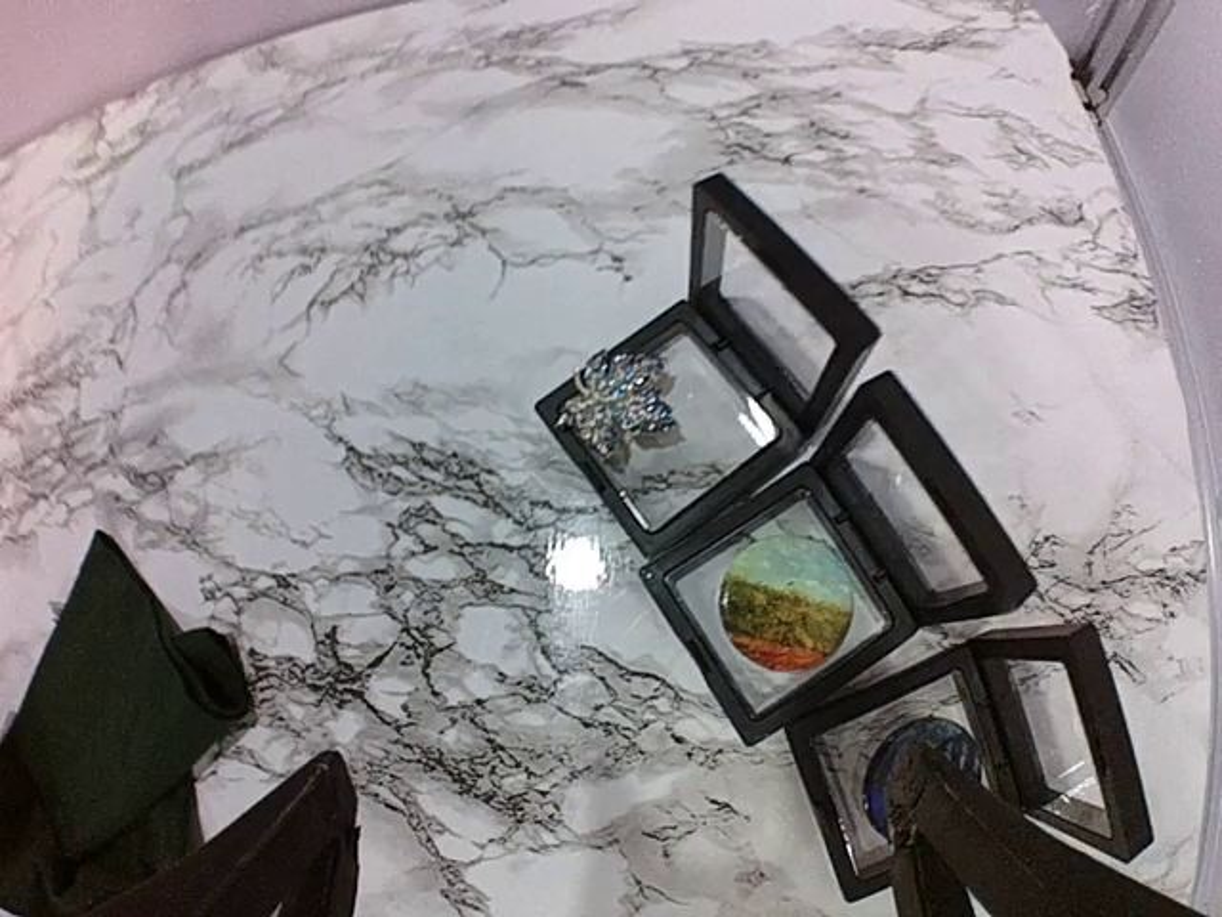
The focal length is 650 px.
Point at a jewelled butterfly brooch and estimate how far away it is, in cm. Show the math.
Position in the image: (617, 405)
Edge pixels: (560, 415), (661, 393)
Size in pixels = sqrt((661 - 560)**2 + (415 - 393)**2) = 103 px
True size ~ 3.6 cm
Depth = focal length * true size / size in pixels = 650 * 3.6 / 103 = 22.7 cm
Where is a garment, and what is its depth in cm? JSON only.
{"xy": [128, 698], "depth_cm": 21.7}
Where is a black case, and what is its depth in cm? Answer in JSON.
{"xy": [707, 319], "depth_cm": 23.6}
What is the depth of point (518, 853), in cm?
19.8
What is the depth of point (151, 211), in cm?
31.3
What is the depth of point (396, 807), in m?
0.207
